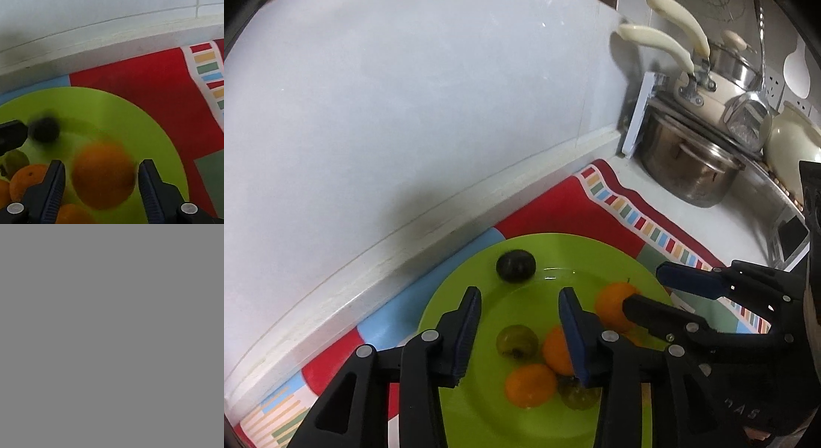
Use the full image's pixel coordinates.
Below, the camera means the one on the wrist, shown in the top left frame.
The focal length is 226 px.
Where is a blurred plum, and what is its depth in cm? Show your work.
Position in the image: (44, 128)
Opposite edges: (43, 144), (45, 115)
Size in the image = √((45 - 43)² + (144 - 115)²) = 29 px
Actual size ≈ 2.6 cm
Depth = focal length · actual size / size in the image = 226 · 2.6 / 29 = 20.3 cm
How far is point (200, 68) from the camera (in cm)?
22.6
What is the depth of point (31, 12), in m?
0.198
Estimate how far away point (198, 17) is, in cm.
22.9
